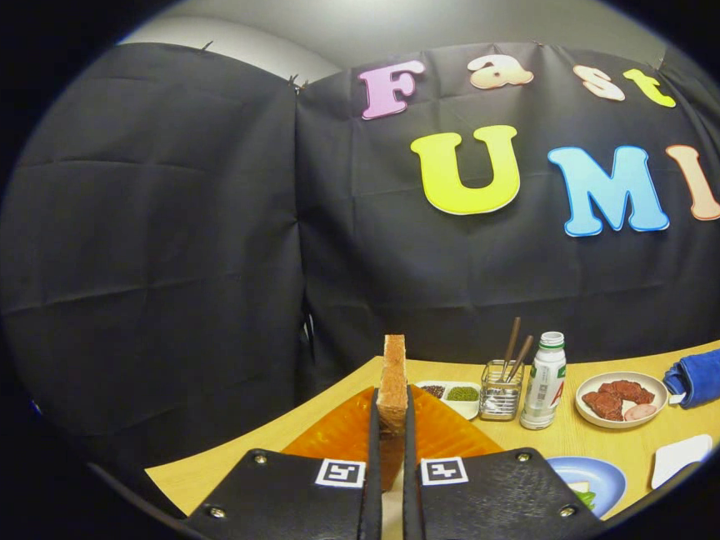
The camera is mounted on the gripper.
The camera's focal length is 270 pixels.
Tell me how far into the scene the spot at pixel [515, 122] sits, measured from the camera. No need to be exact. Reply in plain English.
The z-distance from the camera to the spot at pixel [515, 122] is 60 centimeters.
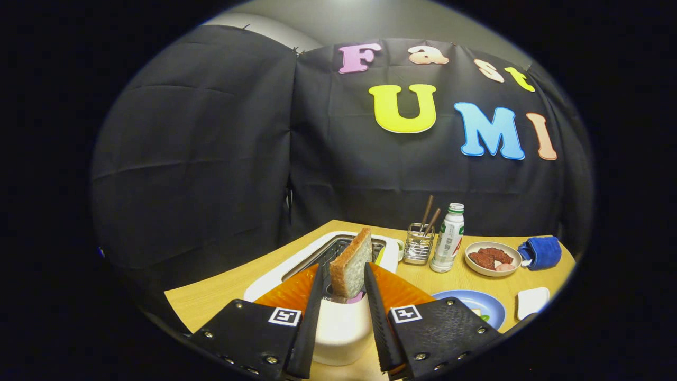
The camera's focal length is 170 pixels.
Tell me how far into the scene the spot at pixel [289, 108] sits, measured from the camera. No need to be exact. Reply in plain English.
The z-distance from the camera to the spot at pixel [289, 108] is 82 centimeters.
